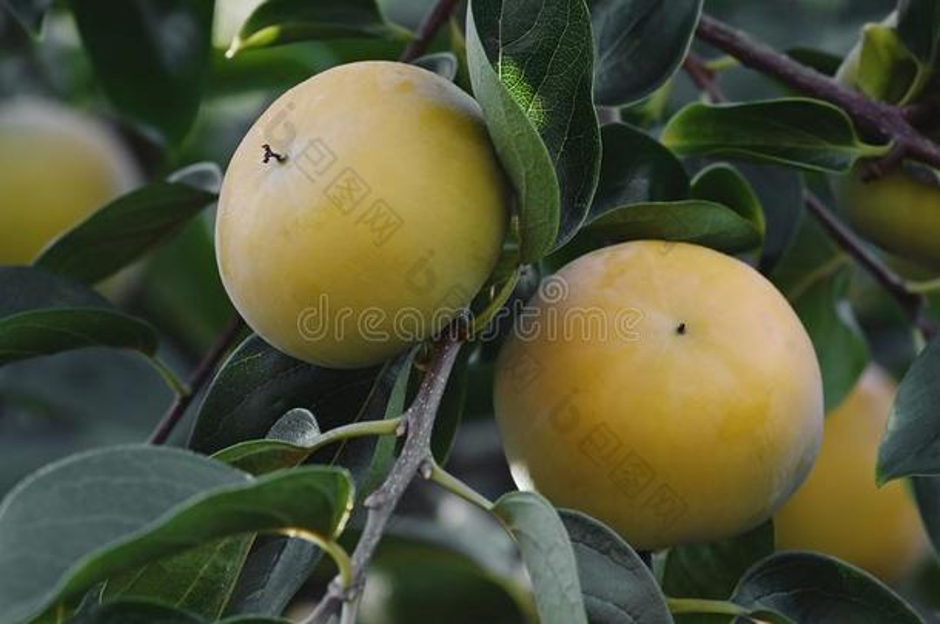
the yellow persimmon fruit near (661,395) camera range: 20.3in.
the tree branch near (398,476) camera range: 19.2in.
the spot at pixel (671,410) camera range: 20.3in.
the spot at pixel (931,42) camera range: 23.8in.
